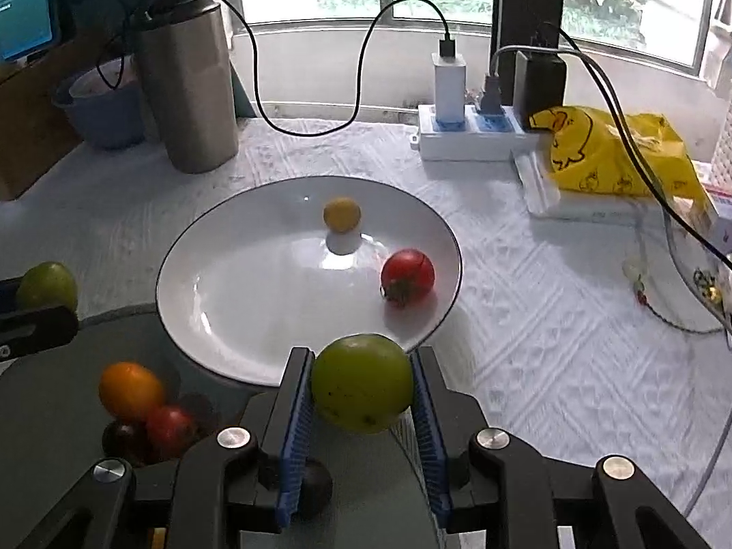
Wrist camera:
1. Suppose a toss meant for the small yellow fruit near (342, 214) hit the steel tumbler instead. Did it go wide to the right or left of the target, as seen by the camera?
left
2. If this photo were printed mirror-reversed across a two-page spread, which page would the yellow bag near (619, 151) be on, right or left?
left
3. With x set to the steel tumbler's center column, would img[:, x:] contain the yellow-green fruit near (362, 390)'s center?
yes
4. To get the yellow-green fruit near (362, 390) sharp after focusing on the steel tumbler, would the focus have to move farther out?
no
